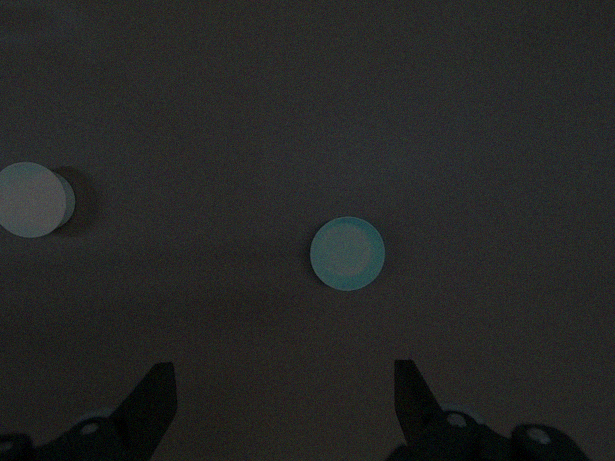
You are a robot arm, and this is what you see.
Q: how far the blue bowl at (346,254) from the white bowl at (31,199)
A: About 53.2 cm, straight-line.
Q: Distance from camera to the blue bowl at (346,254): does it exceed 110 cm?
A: No.
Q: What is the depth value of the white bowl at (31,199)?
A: Looks like 60.9 cm.
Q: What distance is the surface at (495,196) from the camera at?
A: That's 62.8 cm.
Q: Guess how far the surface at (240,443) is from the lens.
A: Roughly 67.7 cm from the viewpoint.
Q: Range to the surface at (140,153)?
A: Its depth is about 62.6 cm.
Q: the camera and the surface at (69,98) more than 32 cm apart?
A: Yes.
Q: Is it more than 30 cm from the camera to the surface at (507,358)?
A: Yes.
